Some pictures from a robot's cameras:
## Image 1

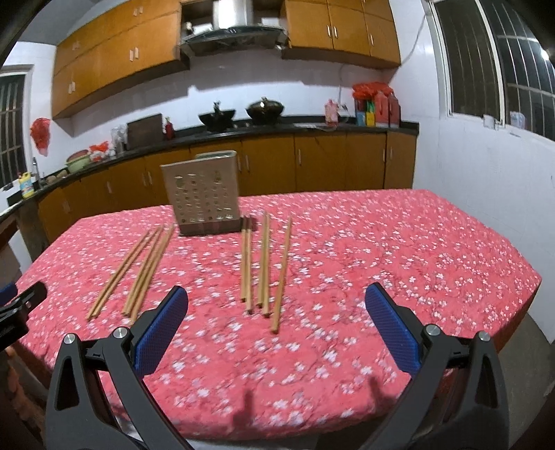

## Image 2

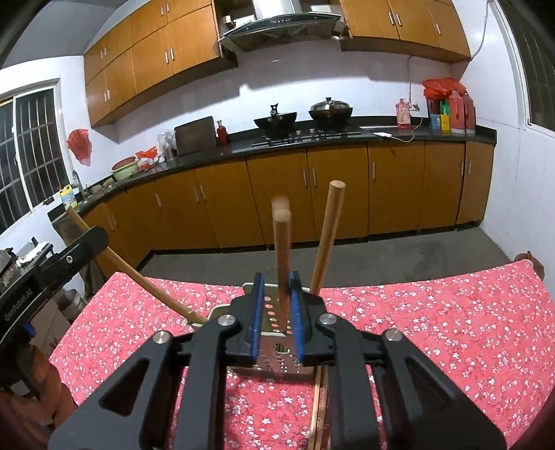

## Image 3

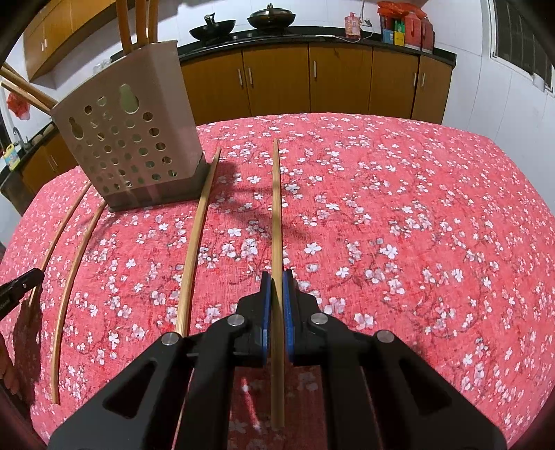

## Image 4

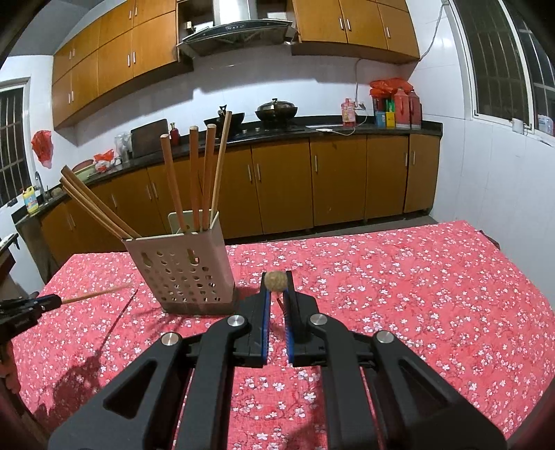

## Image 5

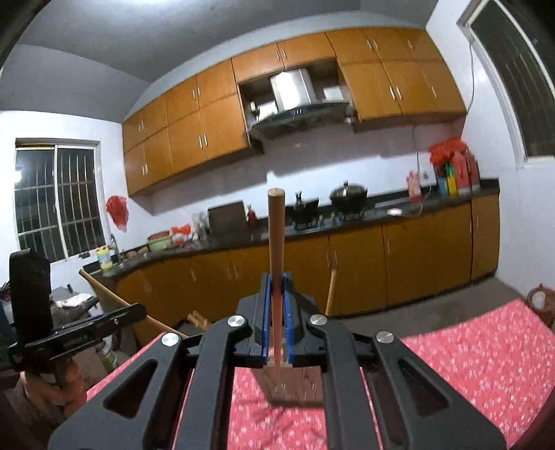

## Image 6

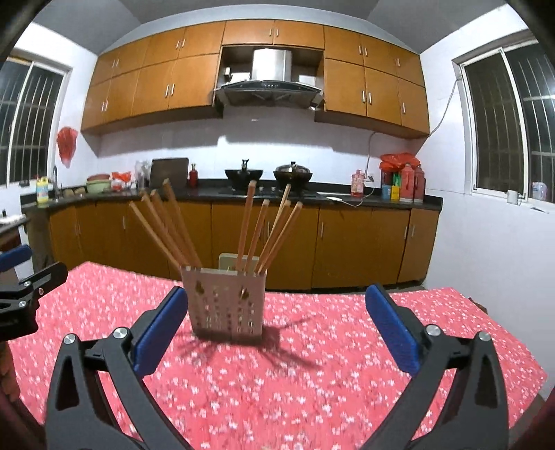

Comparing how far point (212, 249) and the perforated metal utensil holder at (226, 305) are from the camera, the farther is point (212, 249).
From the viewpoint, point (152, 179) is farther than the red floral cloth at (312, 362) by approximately 1.571m.
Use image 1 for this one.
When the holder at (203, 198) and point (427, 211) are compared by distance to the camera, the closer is the holder at (203, 198).
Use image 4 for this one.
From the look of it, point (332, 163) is 1.377m from the camera.
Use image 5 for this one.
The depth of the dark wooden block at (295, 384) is 0.295m.
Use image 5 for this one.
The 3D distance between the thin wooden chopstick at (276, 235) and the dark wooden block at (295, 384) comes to 0.342m.
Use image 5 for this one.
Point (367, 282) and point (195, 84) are 2.325m apart.
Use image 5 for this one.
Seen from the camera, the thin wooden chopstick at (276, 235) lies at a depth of 0.093m.
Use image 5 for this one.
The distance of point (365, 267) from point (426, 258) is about 0.487m.
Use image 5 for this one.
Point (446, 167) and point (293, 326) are 2.163m apart.
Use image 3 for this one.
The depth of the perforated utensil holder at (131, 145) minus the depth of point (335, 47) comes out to -0.752m.
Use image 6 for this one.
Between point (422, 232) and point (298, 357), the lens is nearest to point (298, 357).
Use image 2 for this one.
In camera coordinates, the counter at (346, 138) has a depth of 1.144m.
